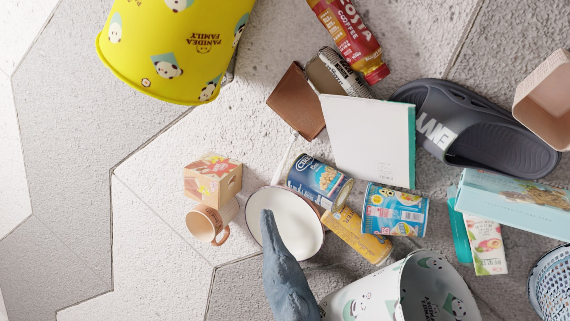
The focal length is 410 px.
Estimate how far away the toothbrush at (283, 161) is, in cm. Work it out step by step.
Edges: (297, 131), (273, 185)
Physical size across the line of sight ≈ 12.1 cm
Apparent size = √((297 - 273)² + (185 - 131)²) = 59 px
Distance from the camera = focal length · physical size / apparent size = 410 · 12.1 / 59 = 84.1 cm
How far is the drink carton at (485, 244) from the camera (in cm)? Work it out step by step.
Edges: (480, 217), (493, 275)
Physical size across the line of sight ≈ 10.1 cm
Apparent size = √((493 - 480)² + (275 - 217)²) = 59 px
Distance from the camera = focal length · physical size / apparent size = 410 · 10.1 / 59 = 70.2 cm
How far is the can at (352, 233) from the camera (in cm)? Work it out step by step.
Edges: (325, 211), (386, 260)
Physical size across the line of sight ≈ 15.6 cm
Apparent size = √((386 - 325)² + (260 - 211)²) = 78 px
Distance from the camera = focal length · physical size / apparent size = 410 · 15.6 / 78 = 82.0 cm
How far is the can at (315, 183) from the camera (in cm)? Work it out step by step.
Edges: (290, 167), (347, 198)
Physical size across the line of sight ≈ 12.4 cm
Apparent size = √((347 - 290)² + (198 - 167)²) = 65 px
Distance from the camera = focal length · physical size / apparent size = 410 · 12.4 / 65 = 78.2 cm
